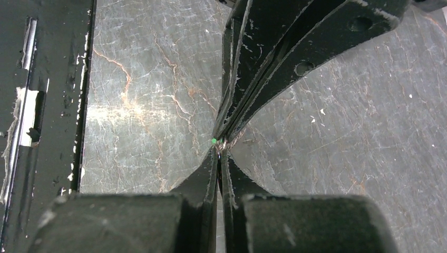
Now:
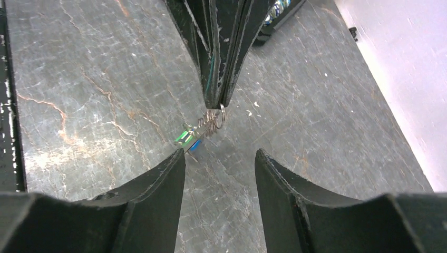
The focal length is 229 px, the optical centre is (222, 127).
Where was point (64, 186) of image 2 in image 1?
[115, 149]
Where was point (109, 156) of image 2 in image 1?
[162, 130]
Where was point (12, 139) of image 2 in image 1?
[81, 91]
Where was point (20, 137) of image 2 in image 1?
[87, 91]
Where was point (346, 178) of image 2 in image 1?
[407, 220]
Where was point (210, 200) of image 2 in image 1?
hidden
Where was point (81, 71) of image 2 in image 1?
[154, 38]
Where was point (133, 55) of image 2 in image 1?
[206, 31]
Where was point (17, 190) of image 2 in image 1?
[75, 141]
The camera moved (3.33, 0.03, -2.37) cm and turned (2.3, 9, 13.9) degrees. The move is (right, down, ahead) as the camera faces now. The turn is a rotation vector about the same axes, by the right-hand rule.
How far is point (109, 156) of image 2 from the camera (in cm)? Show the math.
Match in image 1: (162, 130)
Lens distortion: small
With the camera's turn undone = (162, 130) rotated by (-2.3, -9, -13.9) degrees = (126, 159)
Disparity in x = 126 - 109 = 17 px
Pixels from centre = 126 - 222 = -96 px
Depth = (focal length * move right - pixels from centre * move ahead) / disparity = (229 * 3.33 - (-96) * (-2.37)) / 17 = (762.57 - 227.52) / 17 = 535.05 / 17 = 31.5 cm
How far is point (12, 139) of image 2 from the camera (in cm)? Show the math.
Match in image 1: (81, 91)
Lens distortion: small
With the camera's turn undone = (81, 91) rotated by (-2.3, -9, -13.9) degrees = (22, 140)
Disparity in x = 22 - 12 = 10 px
Pixels from centre = 22 - 222 = -200 px
Depth = (focal length * move right - pixels from centre * move ahead) / disparity = (229 * 3.33 - (-200) * (-2.37)) / 10 = (762.57 - 474) / 10 = 288.57 / 10 = 28.9 cm
